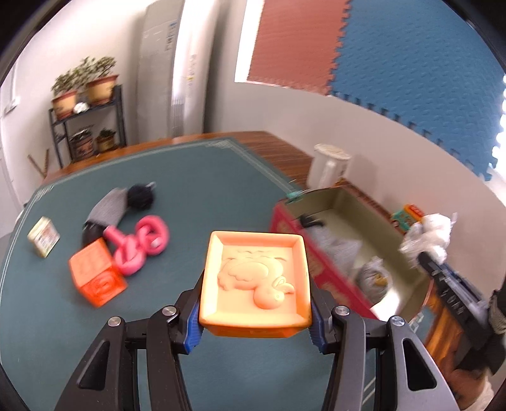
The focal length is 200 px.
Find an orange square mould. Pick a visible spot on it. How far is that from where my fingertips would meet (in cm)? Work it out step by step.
Where the fingertips would meet: pixel (255, 272), depth: about 13.1 cm
Orange square mould: pixel (255, 286), depth: about 9.3 cm
Forward = object depth - fingertip depth = 9.3 - 13.1 = -3.8 cm
Right of the fingertips: about 0.0 cm
Down from the fingertips: about -0.3 cm
Distance = sqrt(forward^2 + right^2 + down^2) = sqrt((-3.8)^2 + 0.0^2 + (-0.3)^2) = 3.8 cm
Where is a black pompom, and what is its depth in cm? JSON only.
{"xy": [139, 197], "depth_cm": 28.9}
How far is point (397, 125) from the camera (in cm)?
33.9
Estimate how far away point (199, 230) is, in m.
0.298
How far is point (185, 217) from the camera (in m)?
0.317
